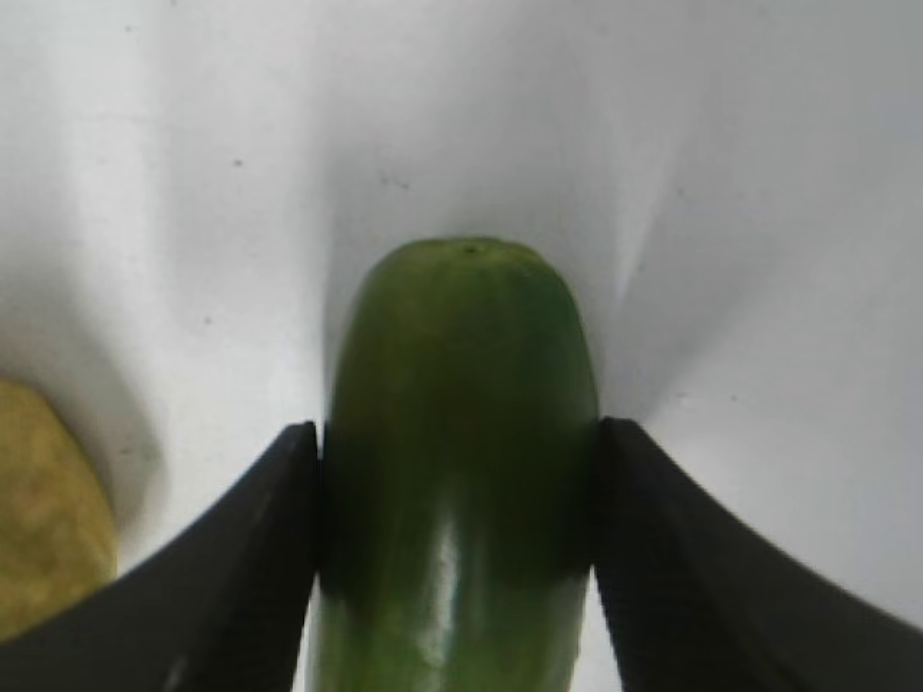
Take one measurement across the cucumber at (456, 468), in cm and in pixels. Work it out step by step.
True size ≈ 4.0 cm
Edges: (323, 460), (588, 476)
Apparent size = √((588 - 323)² + (476 - 460)²) = 265 px
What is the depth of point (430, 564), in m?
0.096
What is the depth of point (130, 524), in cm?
15.7
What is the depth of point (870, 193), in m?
0.111
